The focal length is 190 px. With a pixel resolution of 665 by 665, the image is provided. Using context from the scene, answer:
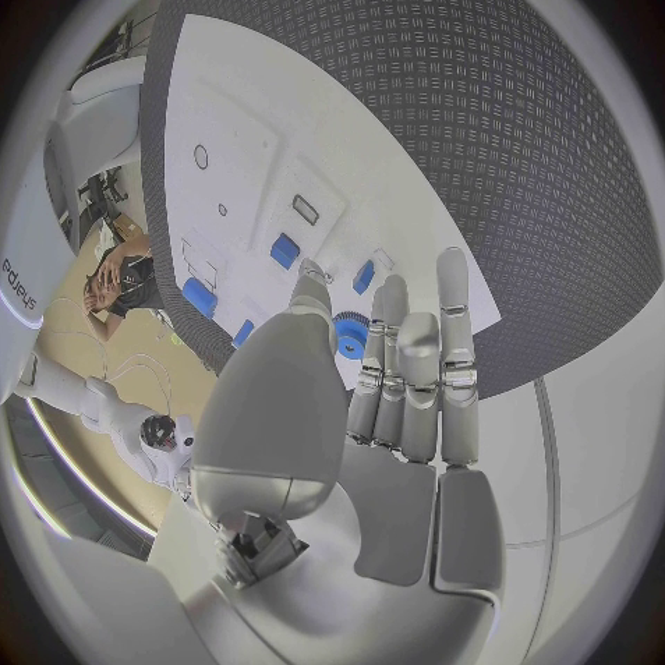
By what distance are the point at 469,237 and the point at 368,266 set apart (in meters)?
0.088

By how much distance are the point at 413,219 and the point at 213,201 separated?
19.8cm

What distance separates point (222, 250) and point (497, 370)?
371 mm

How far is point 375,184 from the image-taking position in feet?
0.399

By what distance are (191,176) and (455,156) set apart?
251 millimetres

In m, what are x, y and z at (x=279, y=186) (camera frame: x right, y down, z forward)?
(-0.047, -0.102, 0.143)

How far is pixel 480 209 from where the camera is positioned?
104mm

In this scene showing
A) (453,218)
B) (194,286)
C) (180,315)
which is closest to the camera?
(453,218)

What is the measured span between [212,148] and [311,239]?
0.124 m

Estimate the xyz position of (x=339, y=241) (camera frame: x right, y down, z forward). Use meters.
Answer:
(0.006, -0.064, 0.160)

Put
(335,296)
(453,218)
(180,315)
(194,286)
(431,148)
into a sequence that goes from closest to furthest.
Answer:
1. (431,148)
2. (453,218)
3. (335,296)
4. (194,286)
5. (180,315)

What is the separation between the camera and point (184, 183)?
157mm

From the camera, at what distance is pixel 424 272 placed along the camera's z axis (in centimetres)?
15.0

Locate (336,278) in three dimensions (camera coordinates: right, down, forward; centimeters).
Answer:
(0.4, -4.3, 18.5)

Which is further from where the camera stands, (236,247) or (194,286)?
(194,286)

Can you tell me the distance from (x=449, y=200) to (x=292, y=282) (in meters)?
0.163

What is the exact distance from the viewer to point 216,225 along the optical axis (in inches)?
7.27

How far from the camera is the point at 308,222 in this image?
0.149m

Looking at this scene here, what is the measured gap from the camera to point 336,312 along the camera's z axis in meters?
0.214

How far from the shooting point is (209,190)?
15.5 centimetres

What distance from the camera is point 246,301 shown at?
0.826 ft

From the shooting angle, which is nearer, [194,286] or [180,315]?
[194,286]

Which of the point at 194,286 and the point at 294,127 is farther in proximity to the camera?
the point at 194,286
